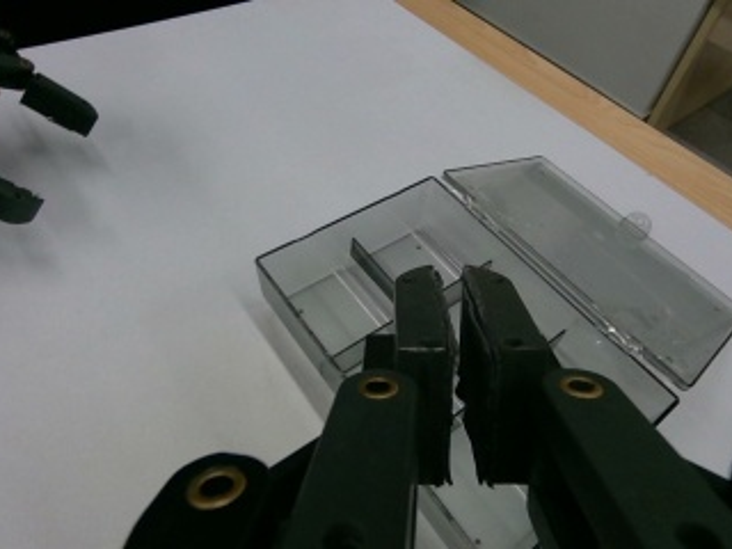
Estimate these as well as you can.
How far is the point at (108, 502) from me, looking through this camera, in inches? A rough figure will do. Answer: Approximately 9 inches.
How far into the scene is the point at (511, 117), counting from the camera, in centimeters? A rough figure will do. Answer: Approximately 43 centimeters.
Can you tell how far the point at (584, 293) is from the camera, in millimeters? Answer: Somewhere near 260 millimeters.
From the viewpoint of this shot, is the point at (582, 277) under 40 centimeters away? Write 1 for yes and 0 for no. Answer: 1
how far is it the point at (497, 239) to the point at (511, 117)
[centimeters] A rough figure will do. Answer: That's roughly 19 centimeters.
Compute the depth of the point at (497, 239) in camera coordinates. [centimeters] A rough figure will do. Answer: Its depth is about 28 centimeters.
